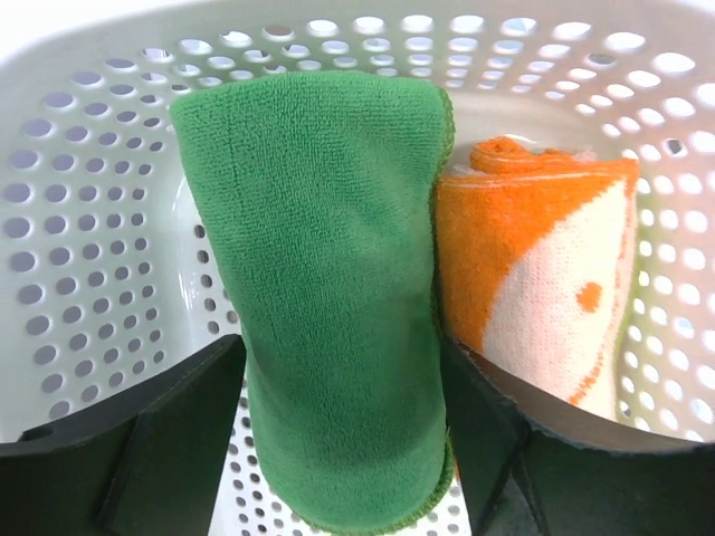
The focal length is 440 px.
Right now, the green towel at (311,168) is 0.06 meters from the gripper tips.
